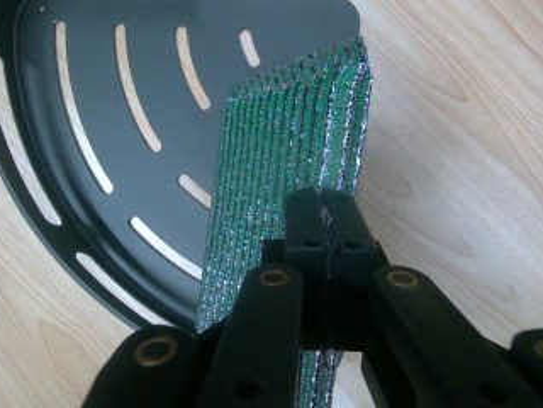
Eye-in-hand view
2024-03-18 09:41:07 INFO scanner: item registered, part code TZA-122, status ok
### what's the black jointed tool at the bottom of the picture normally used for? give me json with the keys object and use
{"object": "gripper", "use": "grabbing and holding things"}

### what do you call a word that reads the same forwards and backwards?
a palindrome

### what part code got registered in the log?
TZA-122

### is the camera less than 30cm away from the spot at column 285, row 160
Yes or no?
yes

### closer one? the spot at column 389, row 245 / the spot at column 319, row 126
The spot at column 319, row 126 is nearer the lens.

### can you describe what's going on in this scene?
a black gripper is holding a green, glittery ribbed pad above a light wood-look surface. behind it there's a dark, rounded tray-like piece with long slots cut through it.

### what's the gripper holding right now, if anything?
a green, sparkly ribbed pad

